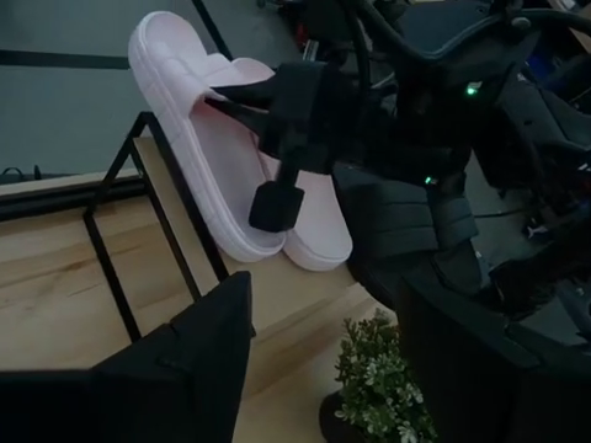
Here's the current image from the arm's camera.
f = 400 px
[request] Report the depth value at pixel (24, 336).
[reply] 0.358 meters
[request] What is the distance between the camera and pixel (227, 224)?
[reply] 0.312 meters
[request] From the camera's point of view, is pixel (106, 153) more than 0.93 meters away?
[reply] Yes
